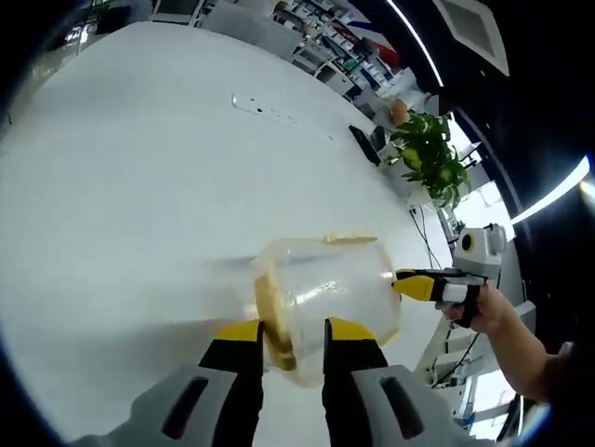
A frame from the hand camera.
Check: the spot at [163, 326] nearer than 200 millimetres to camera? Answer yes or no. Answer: Yes.
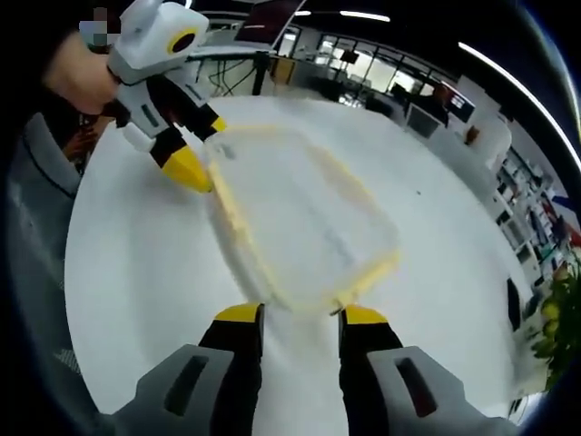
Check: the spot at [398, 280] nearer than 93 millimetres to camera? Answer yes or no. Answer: No.
